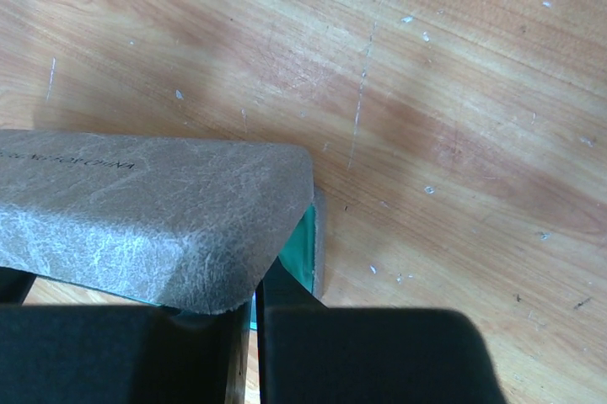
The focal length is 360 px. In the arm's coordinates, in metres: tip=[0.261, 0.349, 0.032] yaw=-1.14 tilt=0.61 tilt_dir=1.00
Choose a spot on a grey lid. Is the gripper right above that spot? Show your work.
Grey lid: at (153, 219)
Where the gripper would land: (266, 234)
Offset right in the picture ≈ 0.003 m
Offset up in the picture ≈ 0.038 m
Picture right, in the arm's axes = (cos(yaw), sin(yaw)) = (cos(-1.14), sin(-1.14)) = (0.418, -0.909)
Picture up, in the arm's axes = (-sin(yaw), cos(yaw)) = (0.909, 0.418)
Move = offset right · picture right + offset up · picture up = 0.003 · (0.418, -0.909) + 0.038 · (0.909, 0.418) = (0.036, 0.013) m
New position = tip + move = (0.261, 0.349) + (0.036, 0.013) = (0.297, 0.362) m
Length of the move = √(0.036² + 0.013²) = 0.038 m
Lined up (within 0.02 m)? 0.038 ≥ 0.02, so no
